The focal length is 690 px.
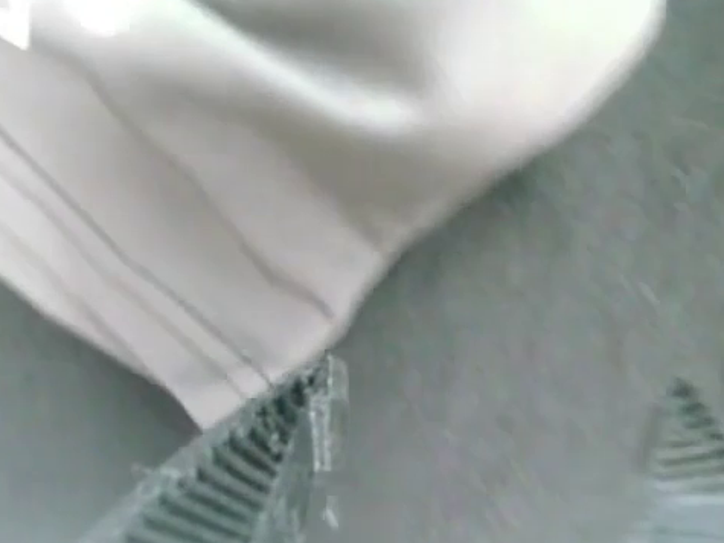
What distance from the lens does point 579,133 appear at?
19.2 centimetres

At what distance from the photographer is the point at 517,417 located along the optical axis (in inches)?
7.38

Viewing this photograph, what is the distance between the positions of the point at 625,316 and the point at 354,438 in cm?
8.1

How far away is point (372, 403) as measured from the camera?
0.620ft

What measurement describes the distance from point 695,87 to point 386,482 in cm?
13.7

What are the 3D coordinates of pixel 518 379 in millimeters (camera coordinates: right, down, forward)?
(43, 29, 188)

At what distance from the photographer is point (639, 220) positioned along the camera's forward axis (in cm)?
18.9

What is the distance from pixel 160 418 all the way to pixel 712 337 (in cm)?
15.0

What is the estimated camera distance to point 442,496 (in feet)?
0.612

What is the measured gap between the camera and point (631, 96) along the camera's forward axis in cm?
19.2

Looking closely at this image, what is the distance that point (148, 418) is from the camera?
0.620ft

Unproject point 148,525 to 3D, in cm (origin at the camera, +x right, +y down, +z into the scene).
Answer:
(-2.7, 3.2, 8.7)

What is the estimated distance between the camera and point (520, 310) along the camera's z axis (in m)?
0.190

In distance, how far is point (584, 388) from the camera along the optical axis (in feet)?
0.614

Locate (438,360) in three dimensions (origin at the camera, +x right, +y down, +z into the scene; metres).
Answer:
(0.021, 0.024, 0.189)

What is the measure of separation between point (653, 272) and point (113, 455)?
0.507 ft

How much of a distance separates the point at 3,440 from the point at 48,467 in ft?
0.048

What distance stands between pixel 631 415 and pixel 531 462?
3.0cm
